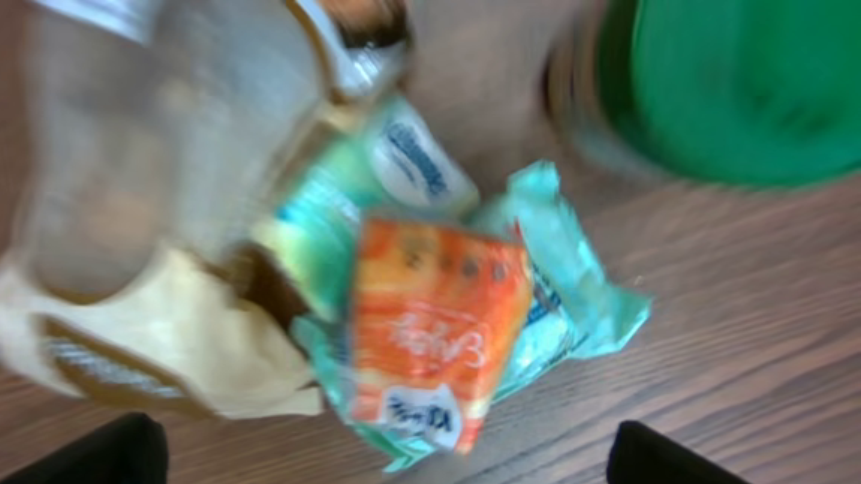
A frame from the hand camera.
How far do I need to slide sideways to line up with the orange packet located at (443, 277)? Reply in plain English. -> From here, 0.018 m right.
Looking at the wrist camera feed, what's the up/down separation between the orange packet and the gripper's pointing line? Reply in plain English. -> Approximately 0.007 m up.
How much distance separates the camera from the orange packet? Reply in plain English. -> 0.143 m, roughly.
